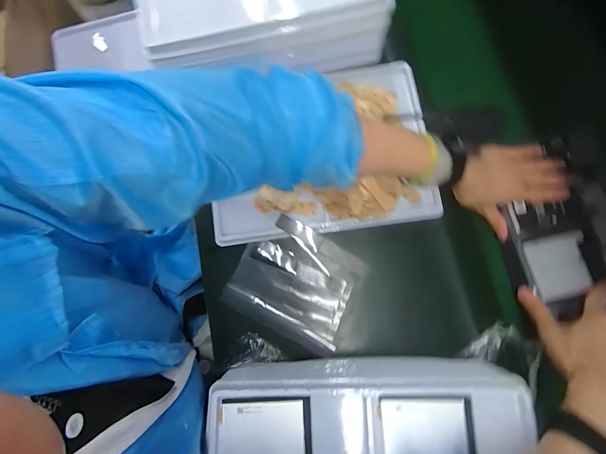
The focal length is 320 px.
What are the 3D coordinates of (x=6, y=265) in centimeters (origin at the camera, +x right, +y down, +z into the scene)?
(-16.4, 2.1, 17.7)

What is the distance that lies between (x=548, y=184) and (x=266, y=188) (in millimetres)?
393

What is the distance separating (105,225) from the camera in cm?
27.3

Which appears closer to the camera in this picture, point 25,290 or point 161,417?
point 25,290

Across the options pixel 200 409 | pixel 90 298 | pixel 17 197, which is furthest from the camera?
pixel 200 409

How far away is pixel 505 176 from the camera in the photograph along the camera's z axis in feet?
1.30

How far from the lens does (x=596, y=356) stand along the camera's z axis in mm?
328

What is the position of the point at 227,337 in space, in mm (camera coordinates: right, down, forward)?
(-102, 150, 435)

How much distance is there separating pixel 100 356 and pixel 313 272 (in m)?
0.28

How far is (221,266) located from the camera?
45.3cm

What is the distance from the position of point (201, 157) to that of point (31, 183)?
10.1cm

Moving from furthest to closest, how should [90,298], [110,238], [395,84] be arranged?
[395,84], [110,238], [90,298]

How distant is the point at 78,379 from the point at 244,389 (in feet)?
0.56

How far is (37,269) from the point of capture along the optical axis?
7.54 inches

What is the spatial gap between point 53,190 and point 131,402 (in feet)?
0.51

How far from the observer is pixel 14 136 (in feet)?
0.60

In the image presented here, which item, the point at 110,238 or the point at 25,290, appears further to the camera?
the point at 110,238

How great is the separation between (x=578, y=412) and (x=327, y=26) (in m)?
0.50

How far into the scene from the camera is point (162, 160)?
0.757 ft

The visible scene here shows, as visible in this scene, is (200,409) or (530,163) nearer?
(200,409)

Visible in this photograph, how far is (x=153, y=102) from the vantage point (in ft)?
0.75

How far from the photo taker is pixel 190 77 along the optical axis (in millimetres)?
241

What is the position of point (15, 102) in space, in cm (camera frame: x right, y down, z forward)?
(-16.7, -7.2, 18.6)
